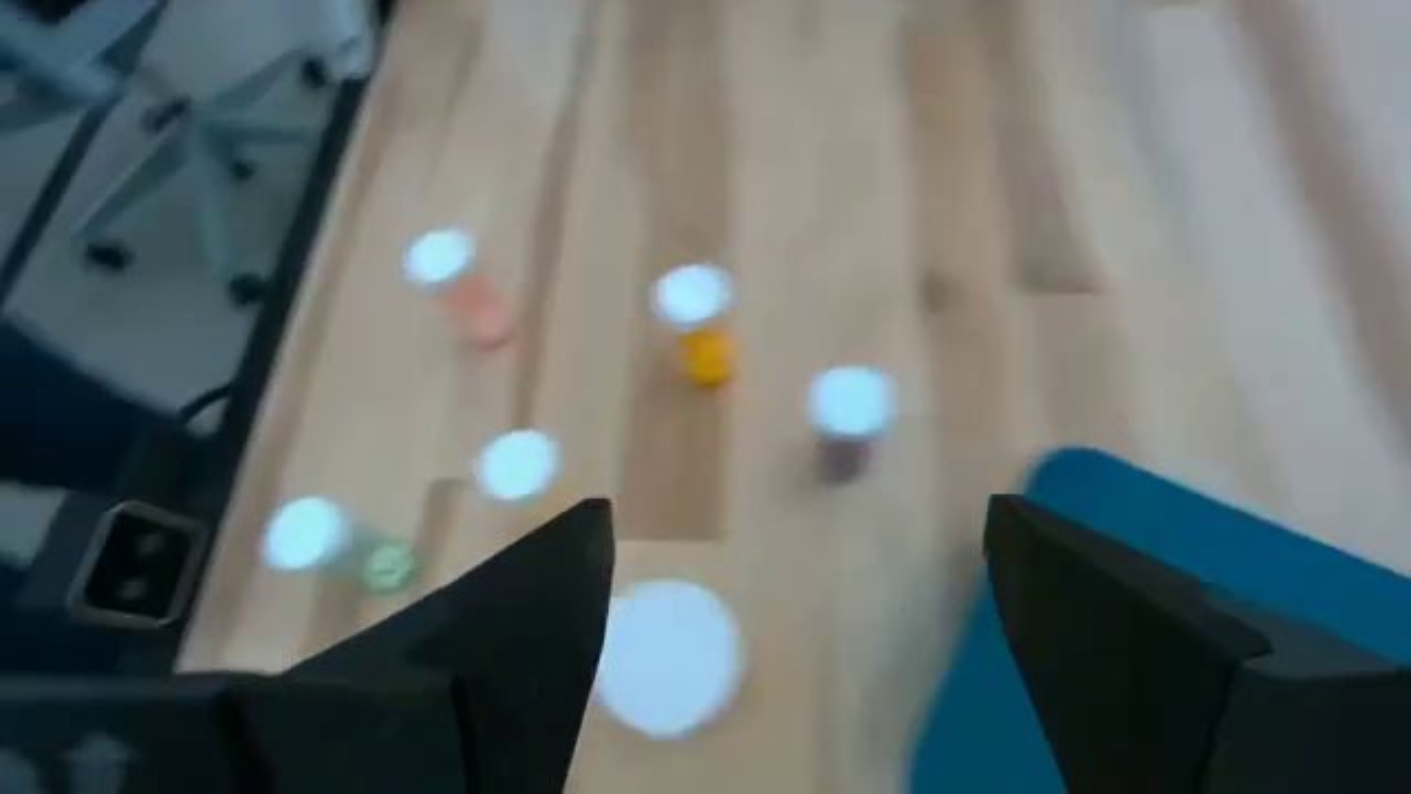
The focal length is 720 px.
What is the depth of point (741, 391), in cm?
32.1
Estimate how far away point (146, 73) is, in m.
1.441
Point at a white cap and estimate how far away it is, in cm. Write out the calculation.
Location: (673, 647)
Opposite edges: (658, 738), (686, 582)
Size in the image = sqrt((686 - 658)**2 + (738 - 582)**2) = 158 px
Real size ~ 4.5 cm
Distance from the camera = focal length * real size / size in the image = 720 * 4.5 / 158 = 20.5 cm
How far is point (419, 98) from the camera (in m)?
0.432
